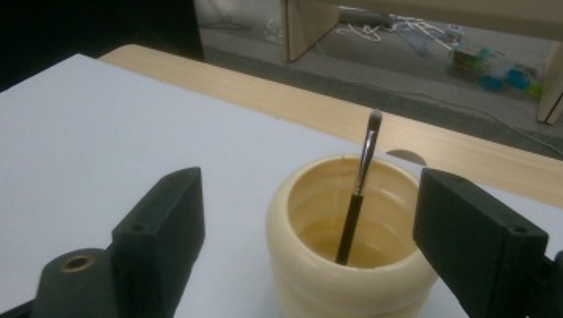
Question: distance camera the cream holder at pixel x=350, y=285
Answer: 16.4 cm

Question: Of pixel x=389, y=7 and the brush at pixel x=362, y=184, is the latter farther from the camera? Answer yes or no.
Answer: no

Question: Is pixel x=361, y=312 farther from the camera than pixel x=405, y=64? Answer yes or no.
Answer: no

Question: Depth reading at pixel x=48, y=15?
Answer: 102.4 cm

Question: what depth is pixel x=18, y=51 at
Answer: 98.6 cm

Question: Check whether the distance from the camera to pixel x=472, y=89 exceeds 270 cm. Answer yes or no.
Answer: no

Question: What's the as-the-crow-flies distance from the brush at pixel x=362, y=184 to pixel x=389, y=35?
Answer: 215.2 cm

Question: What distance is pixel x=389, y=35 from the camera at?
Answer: 212.1 cm

